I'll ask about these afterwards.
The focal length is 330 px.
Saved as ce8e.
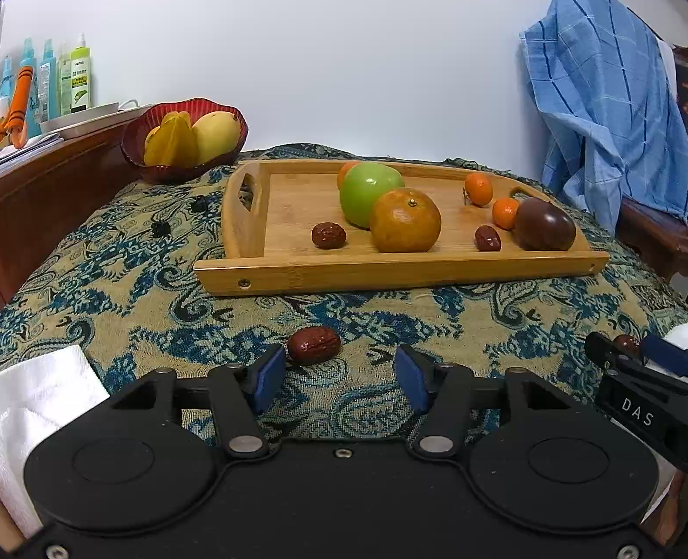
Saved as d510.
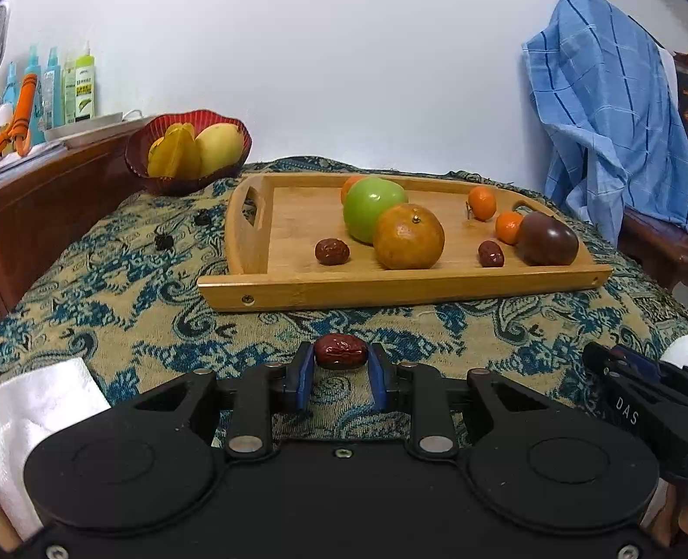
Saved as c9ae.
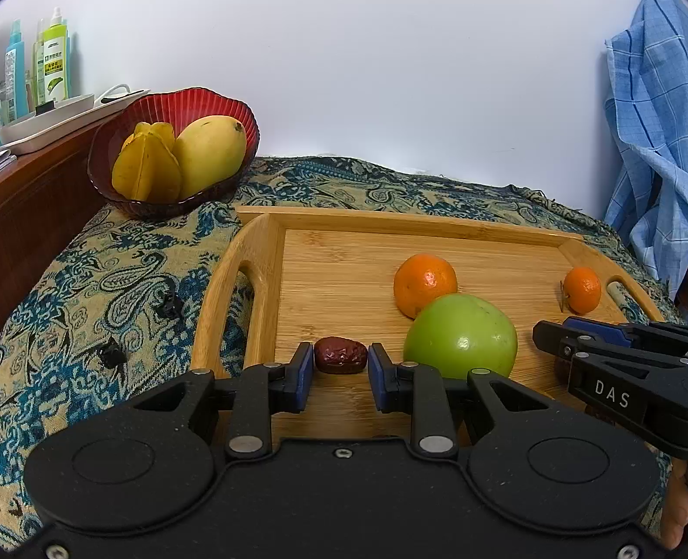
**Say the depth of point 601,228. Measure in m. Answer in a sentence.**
From the viewpoint of this photo, point 601,228 is 0.421 meters away.

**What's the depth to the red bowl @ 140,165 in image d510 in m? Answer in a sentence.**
The red bowl @ 140,165 in image d510 appears at a camera distance of 0.425 meters.

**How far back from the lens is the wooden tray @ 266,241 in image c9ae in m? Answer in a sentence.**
Looking through the camera, the wooden tray @ 266,241 in image c9ae is about 0.240 meters away.

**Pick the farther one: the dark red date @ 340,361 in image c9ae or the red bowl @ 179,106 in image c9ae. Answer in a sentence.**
Looking at the dark red date @ 340,361 in image c9ae and the red bowl @ 179,106 in image c9ae, the one further back is the red bowl.

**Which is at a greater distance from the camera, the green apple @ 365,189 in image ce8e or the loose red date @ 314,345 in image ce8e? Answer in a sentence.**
Checking the green apple @ 365,189 in image ce8e against the loose red date @ 314,345 in image ce8e, the farther from the camera turns out to be the green apple.

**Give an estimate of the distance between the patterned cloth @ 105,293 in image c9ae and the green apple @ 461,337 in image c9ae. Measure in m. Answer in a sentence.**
As the crow flies, the patterned cloth @ 105,293 in image c9ae to the green apple @ 461,337 in image c9ae is 0.258 meters.

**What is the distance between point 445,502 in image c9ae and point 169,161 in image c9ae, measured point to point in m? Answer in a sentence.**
Point 445,502 in image c9ae and point 169,161 in image c9ae sit about 0.329 meters from each other.

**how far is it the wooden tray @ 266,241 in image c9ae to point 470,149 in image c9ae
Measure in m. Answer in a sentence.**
Between the wooden tray @ 266,241 in image c9ae and point 470,149 in image c9ae, the distance is 0.481 meters.

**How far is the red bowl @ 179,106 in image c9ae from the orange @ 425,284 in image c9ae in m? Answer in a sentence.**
The actual distance between the red bowl @ 179,106 in image c9ae and the orange @ 425,284 in image c9ae is close to 0.421 meters.

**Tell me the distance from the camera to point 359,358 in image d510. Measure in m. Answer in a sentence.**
The scene depth at point 359,358 in image d510 is 0.153 meters.

